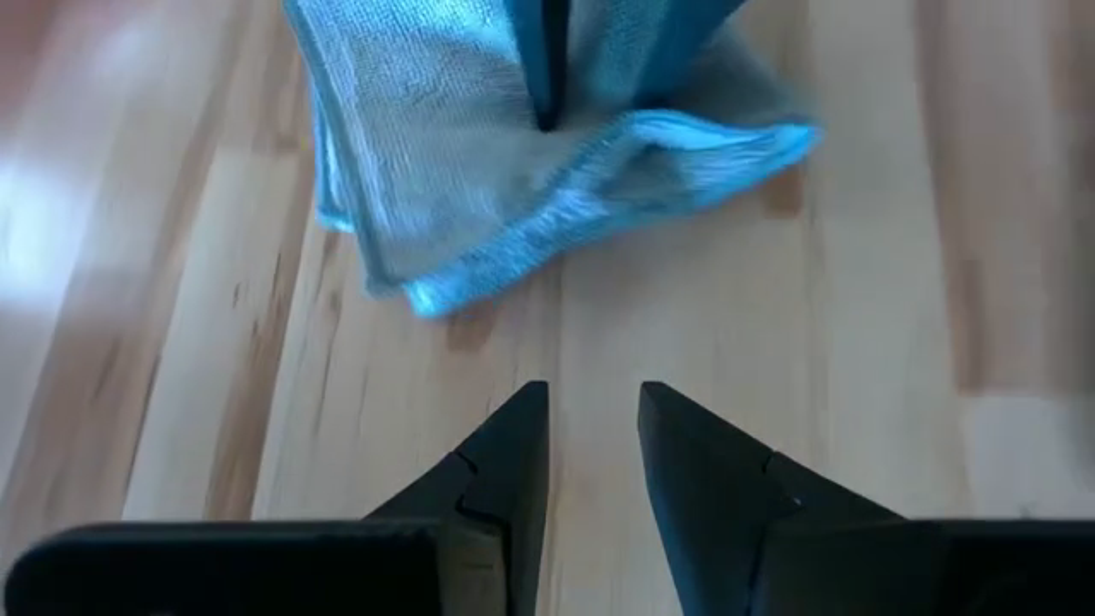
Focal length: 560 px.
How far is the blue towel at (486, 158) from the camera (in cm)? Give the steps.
Physical span ≈ 17.3 cm
Edges: (317, 158), (801, 158)
Span in the image = 801 - 317 = 484 px
Distance = focal length * physical span / span in the image = 560 * 17.3 / 484 = 20.0 cm
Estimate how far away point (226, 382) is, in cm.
18.9
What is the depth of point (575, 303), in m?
0.187
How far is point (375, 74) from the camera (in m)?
0.202
